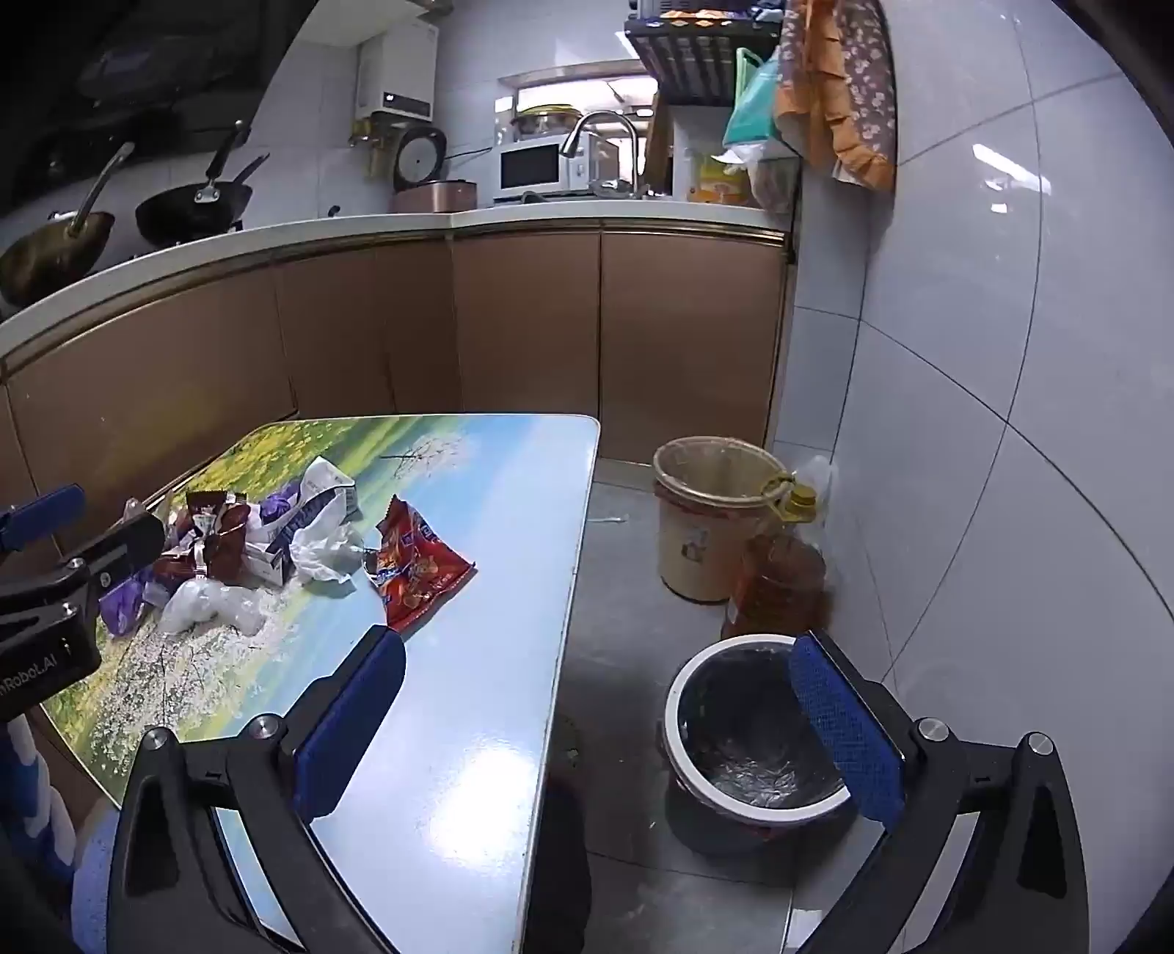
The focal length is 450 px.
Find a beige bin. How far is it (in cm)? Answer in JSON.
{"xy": [703, 568], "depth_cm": 87.1}
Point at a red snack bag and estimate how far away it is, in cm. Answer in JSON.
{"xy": [413, 568], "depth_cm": 28.9}
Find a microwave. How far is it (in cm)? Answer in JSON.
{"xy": [532, 164], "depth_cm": 135.8}
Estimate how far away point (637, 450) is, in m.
1.26
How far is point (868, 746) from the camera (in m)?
0.06
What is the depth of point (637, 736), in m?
0.67
